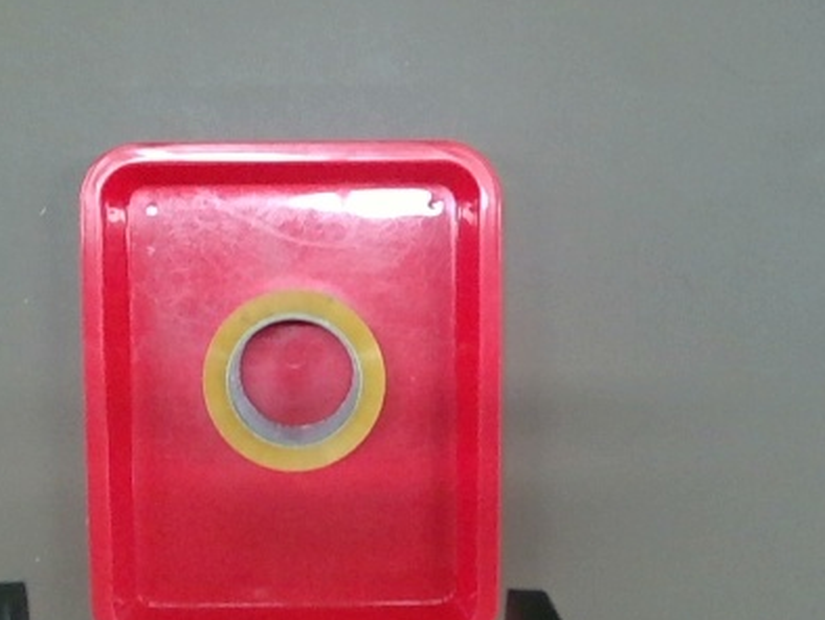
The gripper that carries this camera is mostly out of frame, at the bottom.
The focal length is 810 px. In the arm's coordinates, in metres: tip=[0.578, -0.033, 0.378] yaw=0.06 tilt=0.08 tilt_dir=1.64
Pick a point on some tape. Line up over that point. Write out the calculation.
Tape: pixel (294, 380)
Spot straight below the gripper: (307, 383)
Gap right in the image ≈ -0.009 m
Gap up in the image ≈ 0.003 m
Image right, in the arm's axes = (cos(yaw), sin(yaw)) = (cos(0.06), sin(0.06)) = (0.998, 0.060)
Image up, in the arm's axes = (-sin(yaw), cos(yaw)) = (-0.060, 0.998)
Move = gap right × image right + gap up × image up = -0.009 × (0.998, 0.060) + 0.003 × (-0.060, 0.998) = (-0.009, 0.002) m
Goal = tip + move = (0.578, -0.033) + (-0.009, 0.002) = (0.569, -0.031) m
Distance to move = √((-0.009)² + 0.002²) = 0.009 m
Already lined up (within 0.02 m)? 0.009 < 0.02, so yes
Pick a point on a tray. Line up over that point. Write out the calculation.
Tray: pixel (158, 539)
Spot straight below the gripper: (307, 383)
Gap right in the image ≈ -0.103 m
Gap up in the image ≈ -0.106 m
Image right, in the arm's axes = (cos(yaw), sin(yaw)) = (cos(0.06), sin(0.06)) = (0.998, 0.060)
Image up, in the arm's axes = (-sin(yaw), cos(yaw)) = (-0.060, 0.998)
Move = gap right × image right + gap up × image up = -0.103 × (0.998, 0.060) + (-0.106) × (-0.060, 0.998) = (-0.096, -0.112) m
Goal = tip + move = (0.578, -0.033) + (-0.096, -0.112) = (0.482, -0.145) m
Distance to move = √((-0.096)² + (-0.112)²) = 0.148 m
Already lined up (within 0.02 m)? 0.148 ≥ 0.02, so no
